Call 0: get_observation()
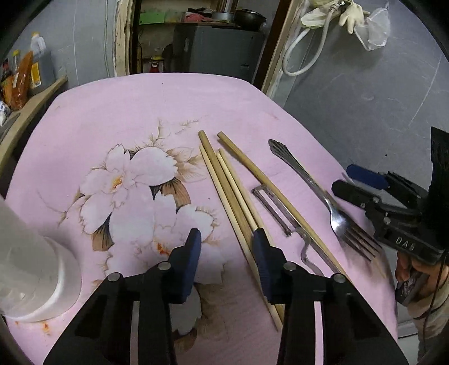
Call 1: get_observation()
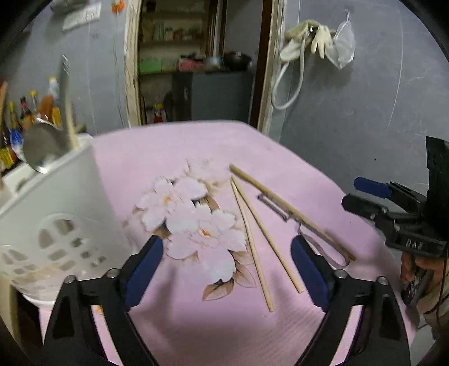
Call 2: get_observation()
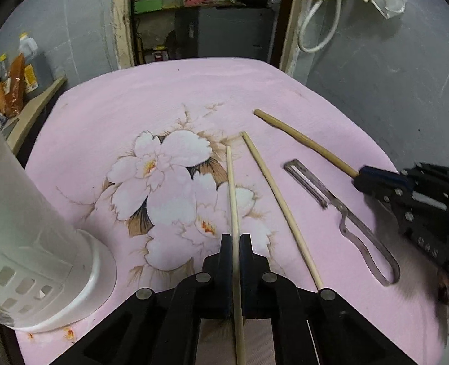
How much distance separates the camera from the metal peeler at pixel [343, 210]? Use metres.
0.140
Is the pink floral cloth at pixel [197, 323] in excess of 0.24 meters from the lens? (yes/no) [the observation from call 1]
no
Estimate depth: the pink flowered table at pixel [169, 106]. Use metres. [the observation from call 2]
0.213
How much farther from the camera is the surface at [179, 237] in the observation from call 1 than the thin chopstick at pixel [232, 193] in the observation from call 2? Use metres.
0.027
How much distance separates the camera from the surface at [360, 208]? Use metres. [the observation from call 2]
0.141
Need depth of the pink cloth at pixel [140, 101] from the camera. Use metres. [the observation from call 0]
0.207
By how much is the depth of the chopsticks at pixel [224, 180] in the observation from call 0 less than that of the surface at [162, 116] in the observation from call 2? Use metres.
0.042
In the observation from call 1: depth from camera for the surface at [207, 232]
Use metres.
0.184
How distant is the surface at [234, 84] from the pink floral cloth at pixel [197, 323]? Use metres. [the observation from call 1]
1.299
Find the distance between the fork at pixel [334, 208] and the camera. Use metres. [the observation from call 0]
0.154
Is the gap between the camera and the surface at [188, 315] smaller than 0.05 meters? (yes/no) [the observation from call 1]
no
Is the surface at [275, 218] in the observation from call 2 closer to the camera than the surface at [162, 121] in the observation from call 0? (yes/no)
yes
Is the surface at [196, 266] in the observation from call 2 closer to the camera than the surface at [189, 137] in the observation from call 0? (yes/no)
yes
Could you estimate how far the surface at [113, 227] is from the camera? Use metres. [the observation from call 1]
0.108
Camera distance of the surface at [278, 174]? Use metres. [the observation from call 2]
0.161
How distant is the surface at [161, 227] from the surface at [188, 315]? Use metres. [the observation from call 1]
0.101
